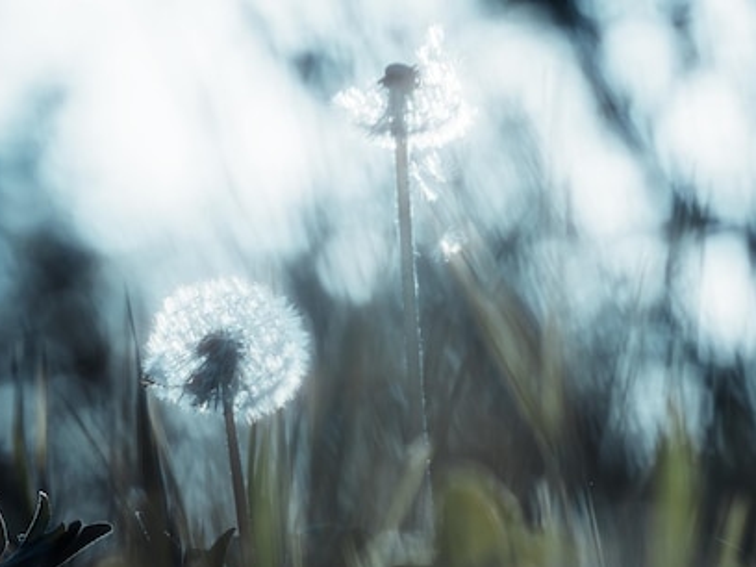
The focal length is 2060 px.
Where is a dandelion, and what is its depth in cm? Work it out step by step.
Pixel: (404, 126)
Opposite edges: (427, 504), (430, 30)
Span in pixels = √((430 − 427)² + (504 − 30)²) = 474 px
Physical span ≈ 13.5 cm
Depth = focal length × physical span / span in pixels = 2060 × 13.5 / 474 = 58.7 cm
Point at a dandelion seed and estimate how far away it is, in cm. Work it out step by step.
Pixel: (226, 349)
Opposite edges: (145, 345), (308, 356)
Span in pixels = √((308 − 145)² + (356 − 345)²) = 163 px
Physical span ≈ 4.0 cm
Depth = focal length × physical span / span in pixels = 2060 × 4.0 / 163 = 50.6 cm
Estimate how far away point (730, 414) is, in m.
0.46
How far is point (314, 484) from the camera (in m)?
0.43
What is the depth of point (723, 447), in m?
0.45
